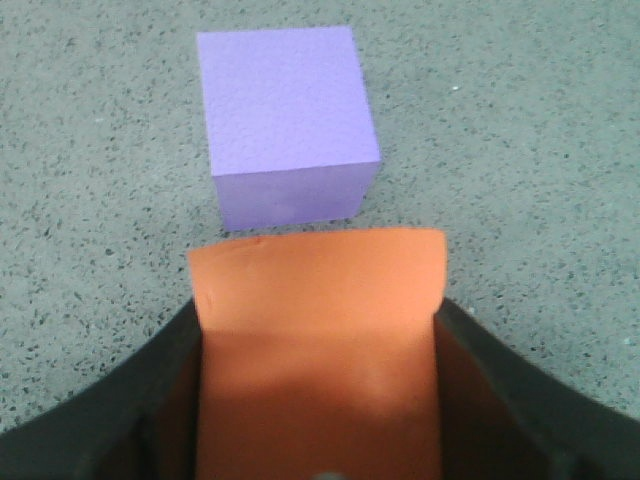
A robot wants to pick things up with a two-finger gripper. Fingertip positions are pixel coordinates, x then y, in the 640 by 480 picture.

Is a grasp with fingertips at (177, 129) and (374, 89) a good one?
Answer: Yes

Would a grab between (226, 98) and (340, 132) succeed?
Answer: No

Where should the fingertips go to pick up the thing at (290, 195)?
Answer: [[184, 144], [378, 129]]

